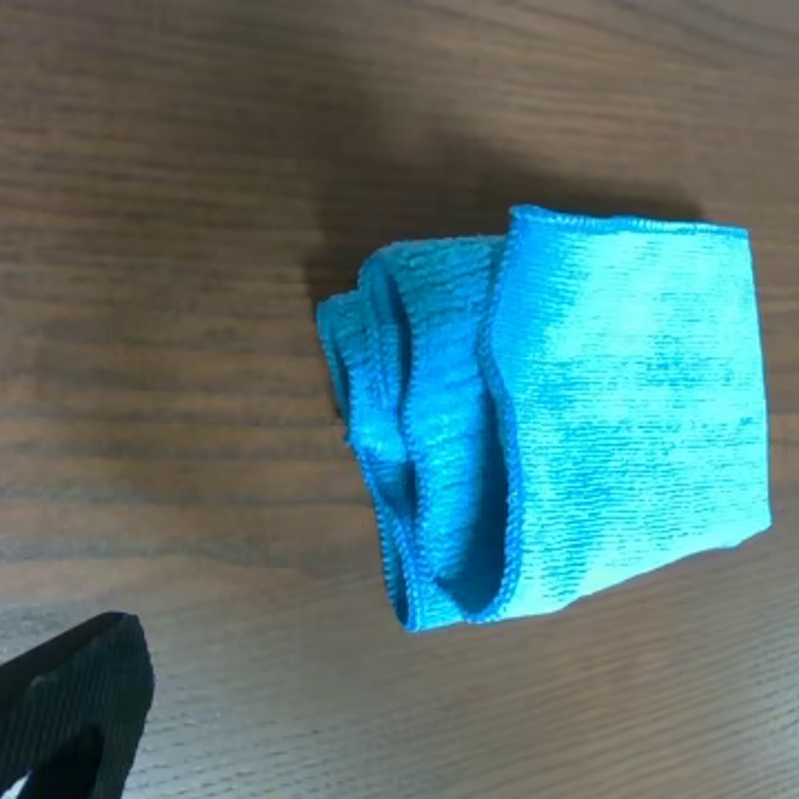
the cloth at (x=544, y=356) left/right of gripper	right
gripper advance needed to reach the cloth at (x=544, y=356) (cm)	13
